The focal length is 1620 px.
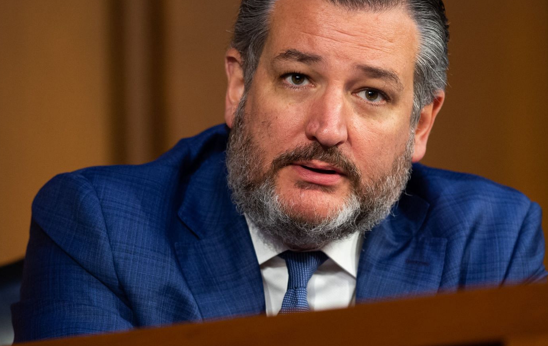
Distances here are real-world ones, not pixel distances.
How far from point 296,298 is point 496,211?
705 mm

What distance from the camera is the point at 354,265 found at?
325cm

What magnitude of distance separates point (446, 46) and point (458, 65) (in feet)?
7.41

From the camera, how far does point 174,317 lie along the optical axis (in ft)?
9.06

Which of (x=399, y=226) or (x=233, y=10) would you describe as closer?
(x=399, y=226)

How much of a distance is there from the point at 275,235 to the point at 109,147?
9.43 ft

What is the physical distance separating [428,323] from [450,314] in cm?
2

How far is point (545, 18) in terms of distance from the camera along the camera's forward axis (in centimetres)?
578

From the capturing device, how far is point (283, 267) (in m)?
3.17

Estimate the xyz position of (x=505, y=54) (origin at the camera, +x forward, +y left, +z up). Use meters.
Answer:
(5.76, -0.82, 0.42)

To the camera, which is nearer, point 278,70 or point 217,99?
point 278,70

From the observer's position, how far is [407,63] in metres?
3.22

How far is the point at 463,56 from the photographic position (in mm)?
5743

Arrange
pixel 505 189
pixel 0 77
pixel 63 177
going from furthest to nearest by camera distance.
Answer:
pixel 0 77
pixel 505 189
pixel 63 177

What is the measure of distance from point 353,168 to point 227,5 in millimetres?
3012

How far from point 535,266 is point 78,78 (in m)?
2.92

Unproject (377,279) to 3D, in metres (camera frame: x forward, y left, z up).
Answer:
(3.07, -0.20, -0.20)

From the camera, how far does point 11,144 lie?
229 inches

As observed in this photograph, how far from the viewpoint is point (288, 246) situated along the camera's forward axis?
3.18 metres

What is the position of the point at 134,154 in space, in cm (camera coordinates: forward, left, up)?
(586, 51, 7)

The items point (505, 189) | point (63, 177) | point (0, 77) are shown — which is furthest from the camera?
point (0, 77)

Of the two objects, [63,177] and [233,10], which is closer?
[63,177]

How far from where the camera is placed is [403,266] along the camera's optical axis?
3122mm
